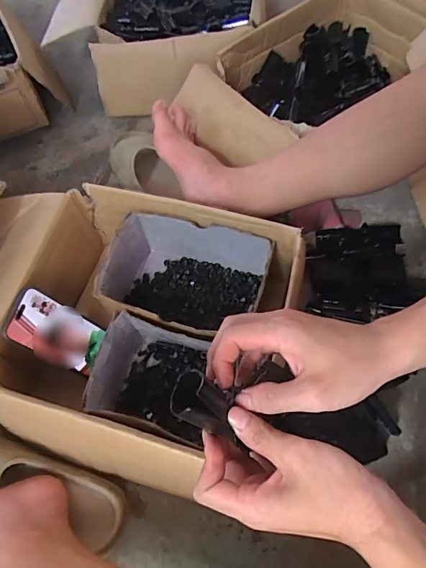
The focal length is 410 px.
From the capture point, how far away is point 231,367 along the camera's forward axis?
1.082ft

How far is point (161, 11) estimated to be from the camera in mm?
821

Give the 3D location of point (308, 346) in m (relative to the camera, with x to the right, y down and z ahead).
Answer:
(0.071, 0.046, 0.305)

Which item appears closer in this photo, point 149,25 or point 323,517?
point 323,517

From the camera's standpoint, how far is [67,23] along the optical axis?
87.0 centimetres

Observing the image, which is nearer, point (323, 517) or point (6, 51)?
point (323, 517)

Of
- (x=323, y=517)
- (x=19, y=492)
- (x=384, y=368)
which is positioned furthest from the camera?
(x=19, y=492)

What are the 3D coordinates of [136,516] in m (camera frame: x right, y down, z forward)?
(-0.093, 0.282, 0.499)

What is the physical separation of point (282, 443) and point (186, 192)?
428mm

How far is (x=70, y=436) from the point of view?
449 millimetres

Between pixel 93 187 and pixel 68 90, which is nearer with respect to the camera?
pixel 93 187

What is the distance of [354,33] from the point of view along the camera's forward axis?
0.799 m

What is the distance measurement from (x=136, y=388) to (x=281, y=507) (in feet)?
1.032

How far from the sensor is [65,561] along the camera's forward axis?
391 millimetres

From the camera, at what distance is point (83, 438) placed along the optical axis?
0.441m

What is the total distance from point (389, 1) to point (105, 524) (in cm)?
97.7

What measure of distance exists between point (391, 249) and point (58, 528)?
1.826 ft

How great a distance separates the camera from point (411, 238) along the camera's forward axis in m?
0.665

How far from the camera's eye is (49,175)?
0.806 m

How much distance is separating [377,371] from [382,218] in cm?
44.5

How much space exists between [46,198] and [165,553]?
0.474 meters

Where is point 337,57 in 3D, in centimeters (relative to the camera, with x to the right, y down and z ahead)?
(22.9, -41.6, 75.8)

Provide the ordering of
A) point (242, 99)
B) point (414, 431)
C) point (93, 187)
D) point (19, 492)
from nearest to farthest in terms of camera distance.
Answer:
1. point (19, 492)
2. point (414, 431)
3. point (93, 187)
4. point (242, 99)
